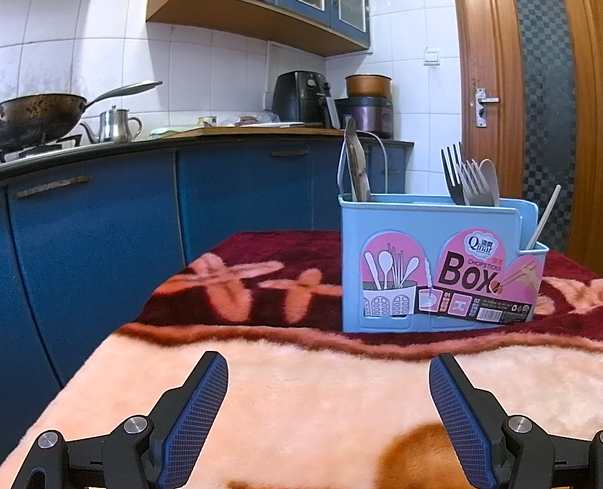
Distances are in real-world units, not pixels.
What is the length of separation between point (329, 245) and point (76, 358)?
1.853 ft

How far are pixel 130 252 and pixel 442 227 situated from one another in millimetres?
617

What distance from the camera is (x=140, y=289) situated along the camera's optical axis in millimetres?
669

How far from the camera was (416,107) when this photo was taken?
1513 mm

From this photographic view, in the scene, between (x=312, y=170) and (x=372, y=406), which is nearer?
(x=372, y=406)

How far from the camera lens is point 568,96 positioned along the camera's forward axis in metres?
0.99

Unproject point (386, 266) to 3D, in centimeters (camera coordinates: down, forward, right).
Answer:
(1.7, 25.1, 6.5)

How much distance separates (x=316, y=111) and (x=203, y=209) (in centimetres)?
73.9

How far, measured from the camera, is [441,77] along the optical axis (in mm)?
1385

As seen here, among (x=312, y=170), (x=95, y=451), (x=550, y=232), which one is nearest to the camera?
(x=95, y=451)

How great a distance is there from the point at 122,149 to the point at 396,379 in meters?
0.62

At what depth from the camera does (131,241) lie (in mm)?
641

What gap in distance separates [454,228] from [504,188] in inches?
51.52

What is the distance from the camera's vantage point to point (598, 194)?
3.314ft

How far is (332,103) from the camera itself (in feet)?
4.14

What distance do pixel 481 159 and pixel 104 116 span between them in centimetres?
147.8

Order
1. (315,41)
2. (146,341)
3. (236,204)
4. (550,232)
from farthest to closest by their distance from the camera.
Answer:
(315,41) → (550,232) → (236,204) → (146,341)

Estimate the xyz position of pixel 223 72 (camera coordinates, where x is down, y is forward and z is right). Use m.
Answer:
(-0.738, 1.281, -0.347)

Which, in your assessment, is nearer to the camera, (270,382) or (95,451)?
(95,451)

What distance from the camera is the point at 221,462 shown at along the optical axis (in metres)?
0.14

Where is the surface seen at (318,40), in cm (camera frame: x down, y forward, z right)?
(-102.0, 145.1, 6.0)

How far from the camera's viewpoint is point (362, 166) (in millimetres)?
284

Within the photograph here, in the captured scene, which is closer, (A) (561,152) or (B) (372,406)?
(B) (372,406)
